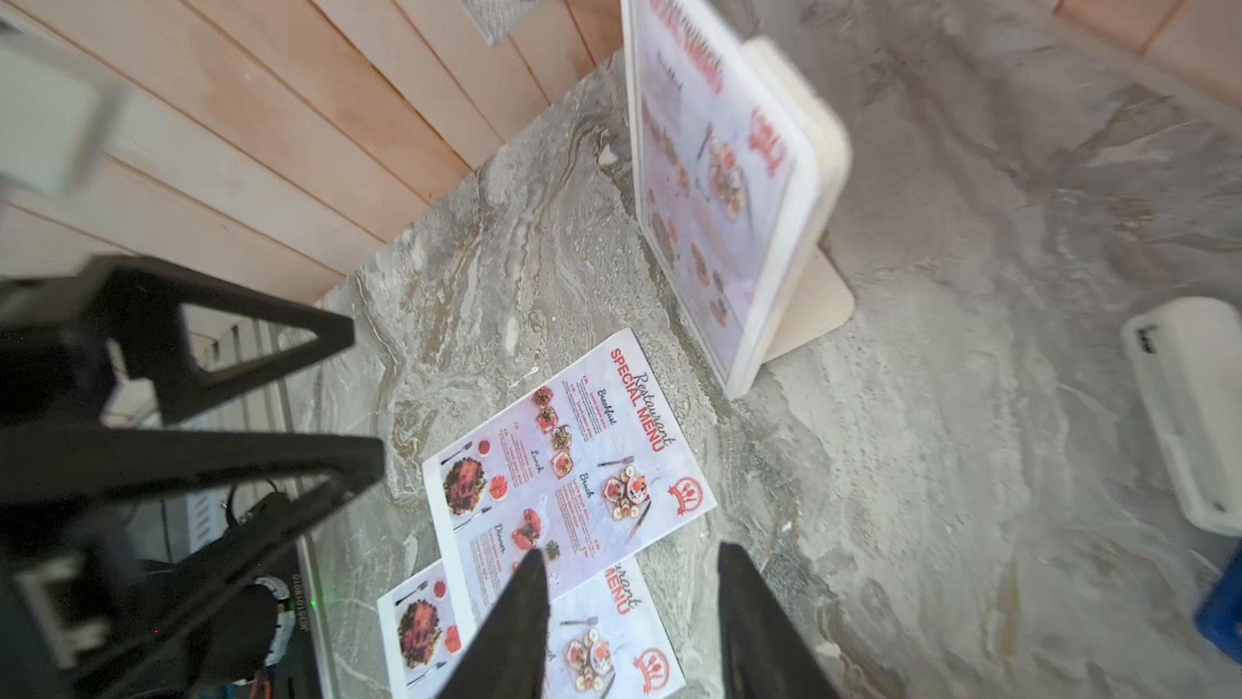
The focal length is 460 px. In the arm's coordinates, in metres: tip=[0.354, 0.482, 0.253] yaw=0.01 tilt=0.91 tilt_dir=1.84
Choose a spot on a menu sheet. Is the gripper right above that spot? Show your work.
Menu sheet: pixel (574, 478)
Spot straight below the gripper: (754, 542)
Offset right in the picture ≈ -0.128 m
Offset up in the picture ≈ 0.037 m
Picture right, in the arm's axes = (cos(yaw), sin(yaw)) = (cos(0.01), sin(0.01)) = (1.000, 0.010)
Picture up, in the arm's axes = (-sin(yaw), cos(yaw)) = (-0.010, 1.000)
Move = offset right * picture right + offset up * picture up = -0.128 * (1.000, 0.010) + 0.037 * (-0.010, 1.000) = (-0.128, 0.036) m
Goal = tip + move = (0.354, 0.482) + (-0.128, 0.036) = (0.226, 0.518) m
Length of the move = sqrt((-0.128)^2 + 0.036^2) = 0.133 m
Lined up (within 0.02 m)? 0.133 >= 0.02, so no
